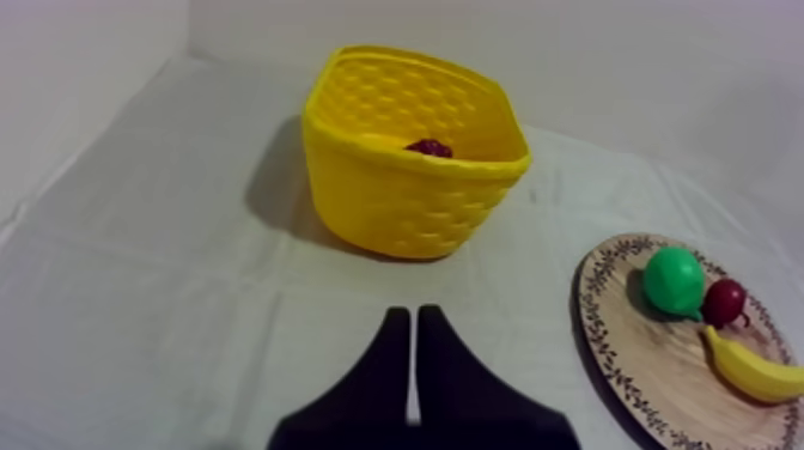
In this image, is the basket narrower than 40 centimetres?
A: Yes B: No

A

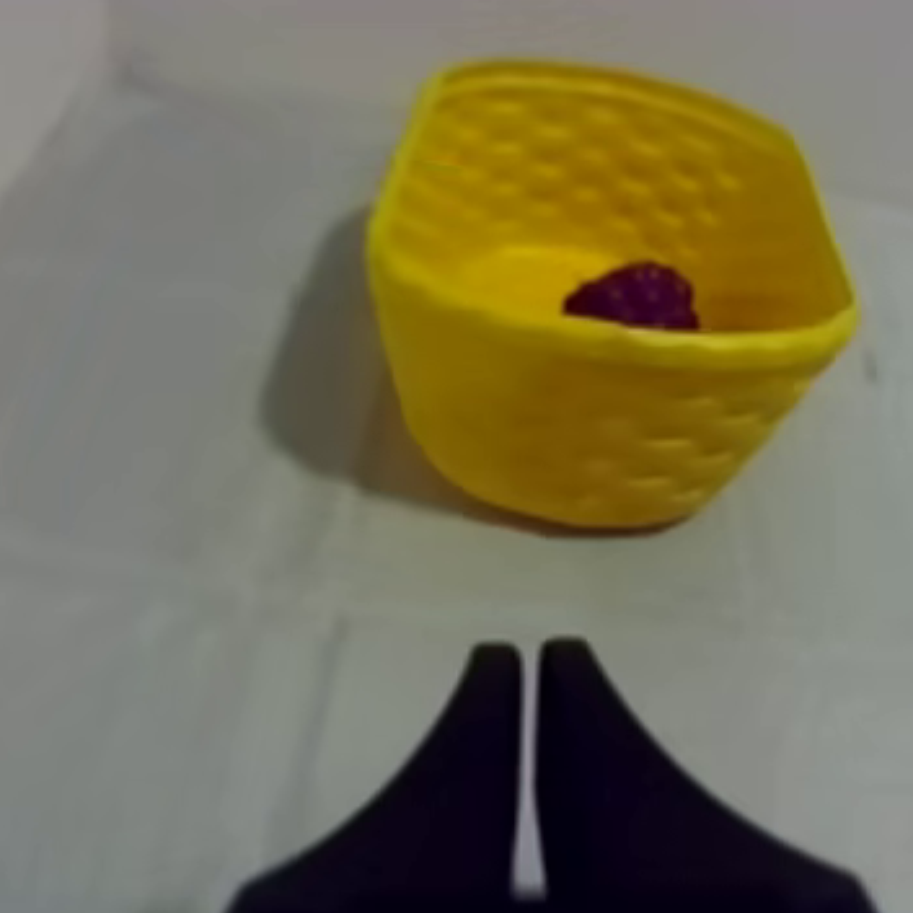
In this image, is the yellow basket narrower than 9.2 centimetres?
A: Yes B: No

B

